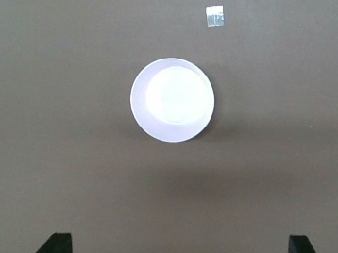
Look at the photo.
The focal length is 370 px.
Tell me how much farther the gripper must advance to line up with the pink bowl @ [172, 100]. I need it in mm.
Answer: 398
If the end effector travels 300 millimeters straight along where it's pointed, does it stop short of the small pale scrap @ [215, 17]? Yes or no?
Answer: Yes.
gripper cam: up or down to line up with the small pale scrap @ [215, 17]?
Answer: up
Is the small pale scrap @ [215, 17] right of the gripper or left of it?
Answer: right
